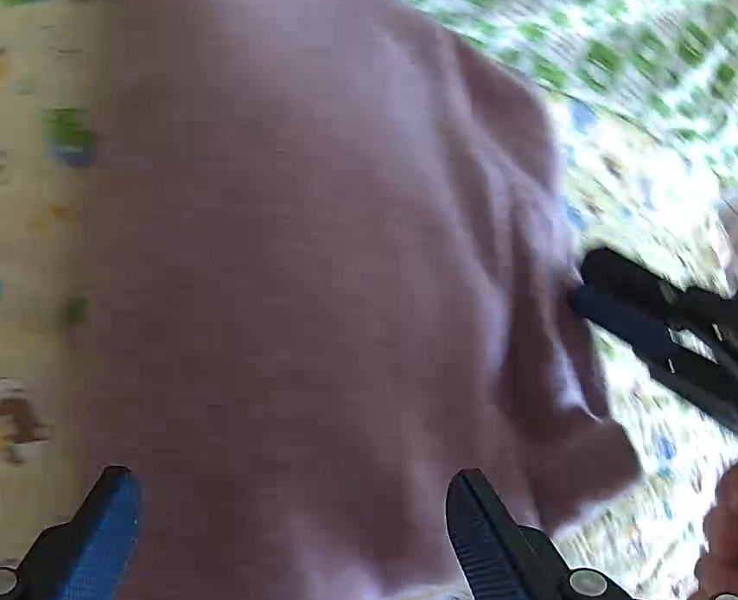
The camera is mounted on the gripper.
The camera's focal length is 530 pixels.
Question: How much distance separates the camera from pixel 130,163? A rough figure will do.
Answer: Maybe 6 in.

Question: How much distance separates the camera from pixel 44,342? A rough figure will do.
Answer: Maybe 6 in.

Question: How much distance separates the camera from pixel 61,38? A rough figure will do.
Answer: Maybe 7 in.

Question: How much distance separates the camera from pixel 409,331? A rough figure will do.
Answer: Maybe 7 in.

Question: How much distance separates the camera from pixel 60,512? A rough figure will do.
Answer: Maybe 5 in.

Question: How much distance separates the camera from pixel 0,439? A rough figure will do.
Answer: Maybe 5 in.

